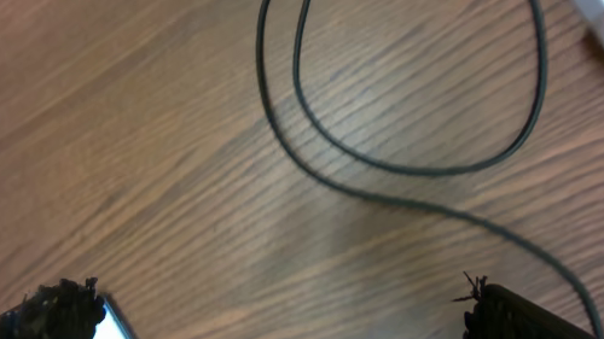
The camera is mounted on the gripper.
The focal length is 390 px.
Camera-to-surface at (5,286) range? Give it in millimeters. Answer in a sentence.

Its depth is about 327 mm.

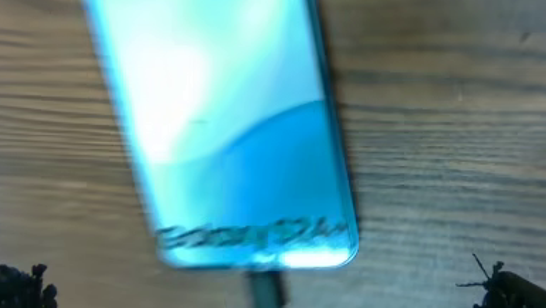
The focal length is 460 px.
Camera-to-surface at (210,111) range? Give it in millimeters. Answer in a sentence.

Its depth is about 159 mm.

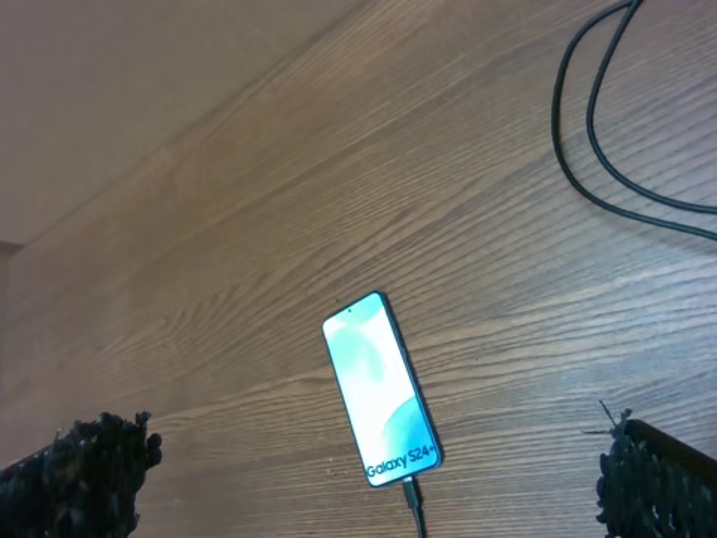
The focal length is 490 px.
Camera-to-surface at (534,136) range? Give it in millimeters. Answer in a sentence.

Its depth is about 391 mm.

